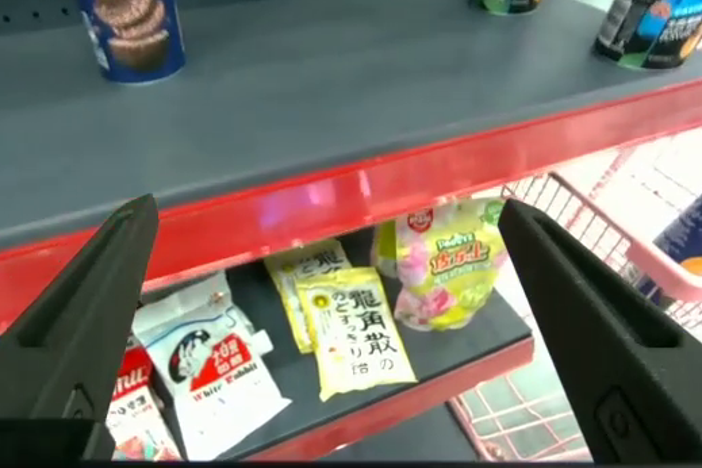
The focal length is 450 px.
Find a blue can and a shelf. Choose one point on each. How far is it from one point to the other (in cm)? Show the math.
Blue can: at (131, 30), depth ≈ 30.9 cm
Shelf: at (313, 117), depth ≈ 29.5 cm
Difference across the image ≈ 14.1 cm
Depth difference = 30.9 - 29.5 = 1.4 cm
Straight-line distance = sqrt(difference across the image^2 + depth difference^2) = sqrt(14.1^2 + 1.4^2) = 14.2 cm
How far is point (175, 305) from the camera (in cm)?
61.9
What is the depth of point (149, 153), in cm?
26.9
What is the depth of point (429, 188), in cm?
28.6
